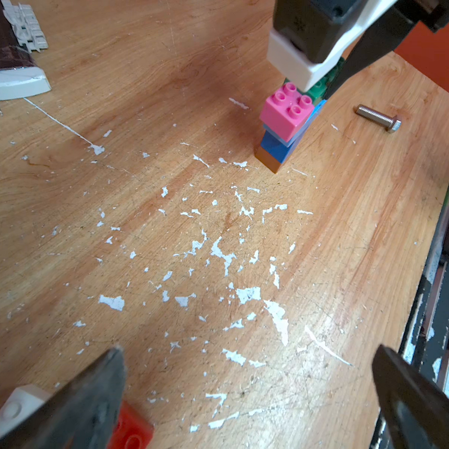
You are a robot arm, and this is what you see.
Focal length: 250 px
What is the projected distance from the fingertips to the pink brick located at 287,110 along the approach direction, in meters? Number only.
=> 0.161
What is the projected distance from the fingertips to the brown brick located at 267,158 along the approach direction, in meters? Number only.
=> 0.220
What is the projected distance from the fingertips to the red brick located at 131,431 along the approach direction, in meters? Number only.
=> 0.020
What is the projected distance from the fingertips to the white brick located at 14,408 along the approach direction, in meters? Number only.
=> 0.021
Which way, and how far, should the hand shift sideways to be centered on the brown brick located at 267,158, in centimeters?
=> 2.5 to the right
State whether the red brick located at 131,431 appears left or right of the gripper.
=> left
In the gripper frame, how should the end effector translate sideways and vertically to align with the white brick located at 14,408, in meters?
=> 0.134 to the left / 0.070 down
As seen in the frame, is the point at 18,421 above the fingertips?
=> no
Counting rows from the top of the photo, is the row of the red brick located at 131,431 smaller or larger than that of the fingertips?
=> larger
